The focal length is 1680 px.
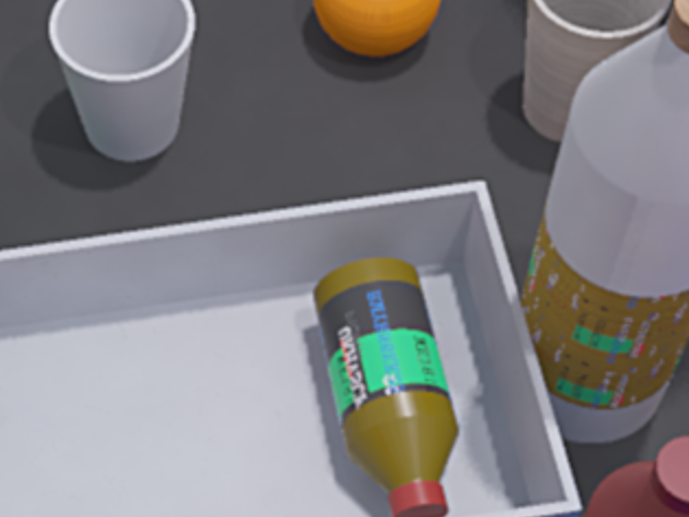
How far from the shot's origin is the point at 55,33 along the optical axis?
97.0 cm

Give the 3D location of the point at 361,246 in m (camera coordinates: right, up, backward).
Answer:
(0.010, 0.007, -0.973)

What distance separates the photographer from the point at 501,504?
924mm

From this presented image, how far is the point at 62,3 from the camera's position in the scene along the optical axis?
98.3 centimetres

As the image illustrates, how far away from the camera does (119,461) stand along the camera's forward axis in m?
0.93

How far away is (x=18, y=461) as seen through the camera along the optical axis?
923mm

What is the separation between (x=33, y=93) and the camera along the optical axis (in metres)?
1.07

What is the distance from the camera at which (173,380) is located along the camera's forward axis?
0.95 metres

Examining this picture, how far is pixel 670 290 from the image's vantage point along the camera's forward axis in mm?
818

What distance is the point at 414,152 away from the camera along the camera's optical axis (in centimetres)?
105.3
